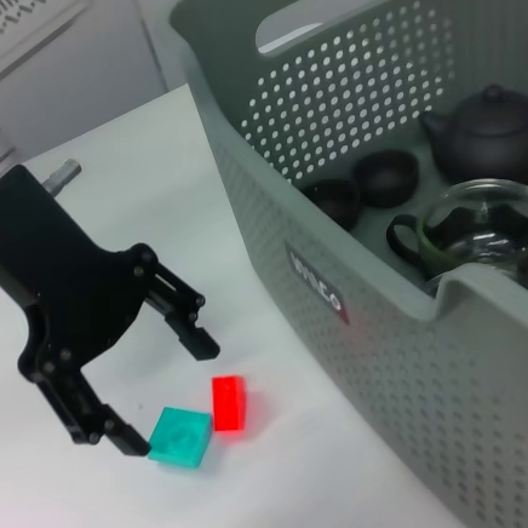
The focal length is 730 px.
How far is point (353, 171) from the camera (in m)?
0.536
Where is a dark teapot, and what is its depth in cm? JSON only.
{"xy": [499, 135], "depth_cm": 48.6}
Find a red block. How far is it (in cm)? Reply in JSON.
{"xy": [227, 388], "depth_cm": 41.8}
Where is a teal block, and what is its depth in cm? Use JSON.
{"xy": [181, 436], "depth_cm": 41.4}
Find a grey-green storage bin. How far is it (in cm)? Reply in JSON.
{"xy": [471, 379], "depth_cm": 25.4}
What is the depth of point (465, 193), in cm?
45.7
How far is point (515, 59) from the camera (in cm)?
52.5
